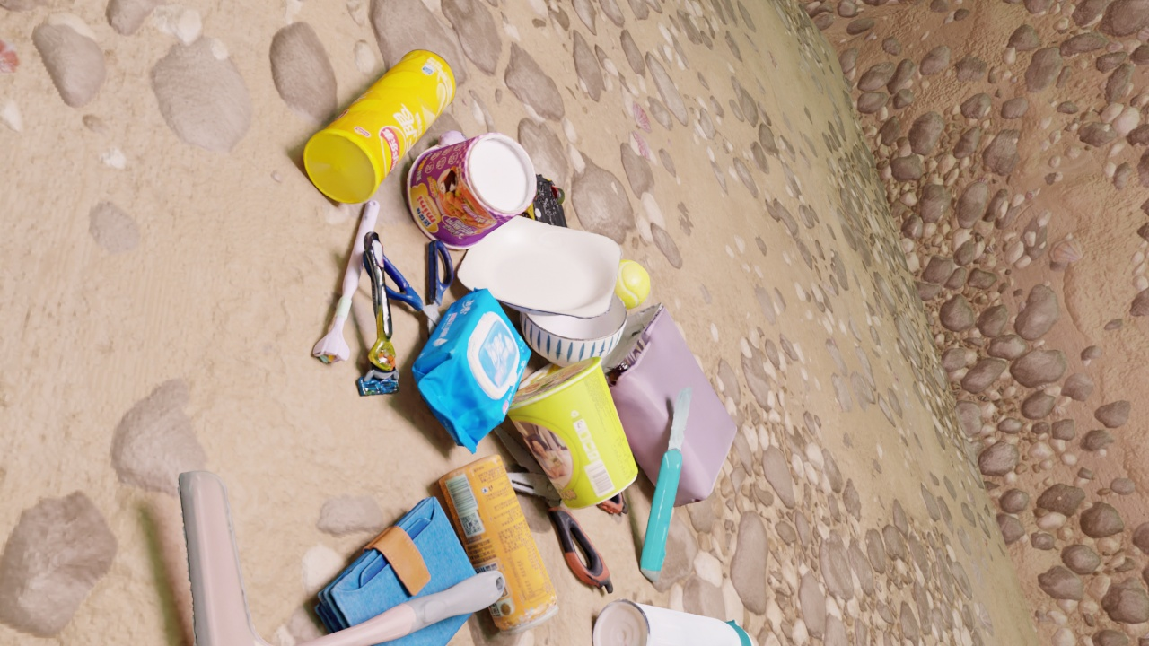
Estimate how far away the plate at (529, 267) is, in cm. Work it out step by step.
Edges: (465, 252), (615, 286)
Physical size parallel to the image plane: about 16.6 cm
Apparent size = sqrt((615 - 465)^2 + (286 - 252)^2) = 154 px
Focal length: about 820 px
Distance = focal length * physical size / apparent size = 820 * 16.6 / 154 = 88.4 cm
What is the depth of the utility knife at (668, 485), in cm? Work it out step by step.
Edges: (684, 388), (648, 580)
Physical size parallel to the image plane: about 21.7 cm
Apparent size = sqrt((684 - 648)^2 + (580 - 388)^2) = 195 px
Distance = focal length * physical size / apparent size = 820 * 21.7 / 195 = 91.3 cm
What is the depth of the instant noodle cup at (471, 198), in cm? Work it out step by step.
Edges: (406, 189), (536, 189)
Physical size parallel to the image plane: about 13.2 cm
Apparent size = 536 - 406 = 130 px
Distance = focal length * physical size / apparent size = 820 * 13.2 / 130 = 83.3 cm
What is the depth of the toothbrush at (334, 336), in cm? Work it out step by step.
Edges: (379, 204), (322, 362)
Physical size parallel to the image plane: about 14.9 cm
Apparent size = sqrt((379 - 322)^2 + (362 - 204)^2) = 168 px
Distance = focal length * physical size / apparent size = 820 * 14.9 / 168 = 72.7 cm
